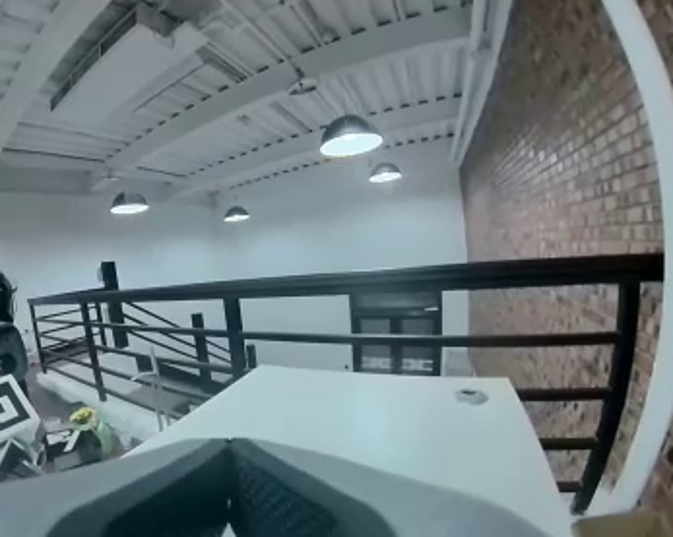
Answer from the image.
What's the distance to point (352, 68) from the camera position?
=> Roughly 2.56 m.
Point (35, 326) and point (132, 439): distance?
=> Best guess: 2.19 m.
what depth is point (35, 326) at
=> About 2.07 m.
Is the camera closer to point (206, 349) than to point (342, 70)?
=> no
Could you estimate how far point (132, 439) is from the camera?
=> Looks like 1.37 m.
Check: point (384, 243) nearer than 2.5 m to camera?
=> no
